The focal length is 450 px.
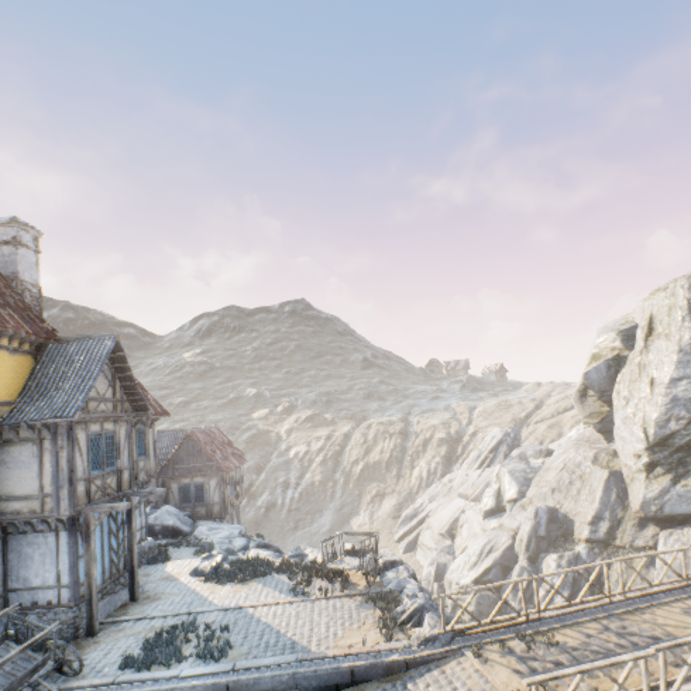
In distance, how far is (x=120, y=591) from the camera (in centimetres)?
1664

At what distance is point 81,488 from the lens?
14943 millimetres

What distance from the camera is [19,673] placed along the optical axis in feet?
36.9

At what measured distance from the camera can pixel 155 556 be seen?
71.1 feet

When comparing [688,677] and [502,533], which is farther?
[502,533]

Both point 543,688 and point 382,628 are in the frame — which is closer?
point 543,688

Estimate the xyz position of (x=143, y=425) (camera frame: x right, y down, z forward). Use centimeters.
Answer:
(-960, 397, 2183)

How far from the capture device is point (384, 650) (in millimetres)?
11462

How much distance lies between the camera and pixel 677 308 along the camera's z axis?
25.4m

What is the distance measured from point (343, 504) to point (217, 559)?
36738mm

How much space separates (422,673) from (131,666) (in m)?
7.88

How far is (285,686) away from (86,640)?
730 cm

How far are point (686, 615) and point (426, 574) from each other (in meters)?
28.2

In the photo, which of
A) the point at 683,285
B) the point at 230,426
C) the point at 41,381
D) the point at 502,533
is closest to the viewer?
the point at 41,381

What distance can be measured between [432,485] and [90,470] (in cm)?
4460

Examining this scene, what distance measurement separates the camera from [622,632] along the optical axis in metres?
11.2

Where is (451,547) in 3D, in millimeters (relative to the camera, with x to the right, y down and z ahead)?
(9541, 18177, 38272)

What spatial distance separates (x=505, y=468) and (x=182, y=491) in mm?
27145

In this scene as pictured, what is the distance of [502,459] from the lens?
1705 inches

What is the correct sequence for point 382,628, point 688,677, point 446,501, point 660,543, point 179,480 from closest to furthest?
point 688,677 → point 382,628 → point 660,543 → point 179,480 → point 446,501

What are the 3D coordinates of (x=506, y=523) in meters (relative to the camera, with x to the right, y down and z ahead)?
(13.09, 14.57, 34.69)

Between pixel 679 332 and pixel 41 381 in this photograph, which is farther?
pixel 679 332

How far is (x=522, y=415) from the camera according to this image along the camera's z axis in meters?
65.3
